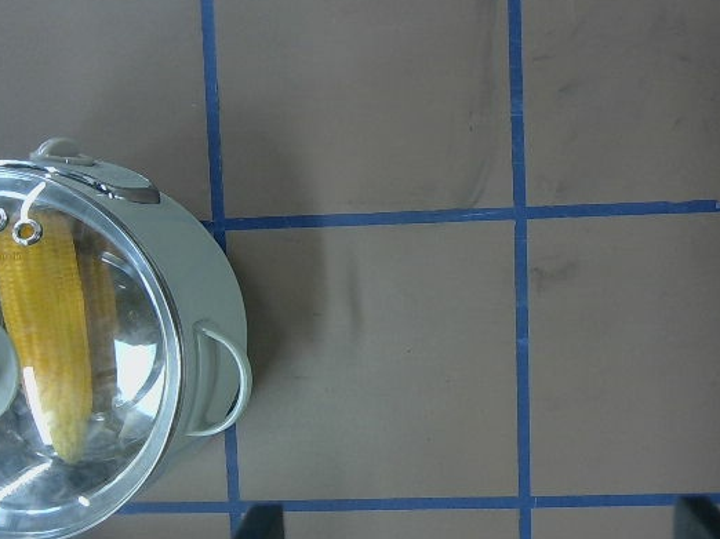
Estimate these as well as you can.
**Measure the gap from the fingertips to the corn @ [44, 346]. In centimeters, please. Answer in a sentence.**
The corn @ [44, 346] sits 39 centimeters from the gripper's fingertips.

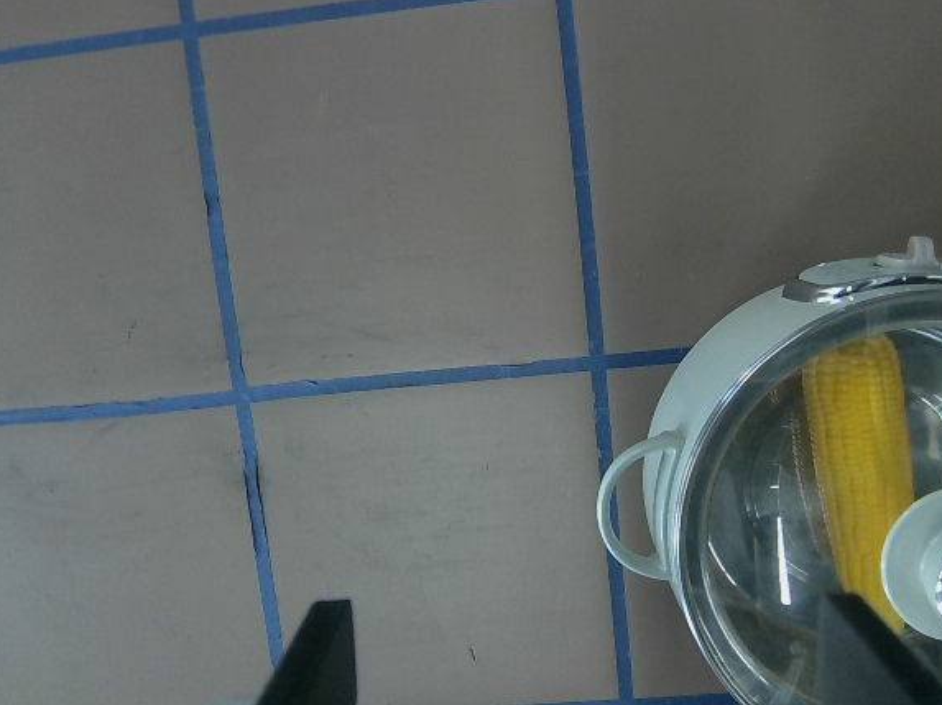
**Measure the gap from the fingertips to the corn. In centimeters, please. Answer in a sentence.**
The corn sits 28 centimeters from the gripper's fingertips.

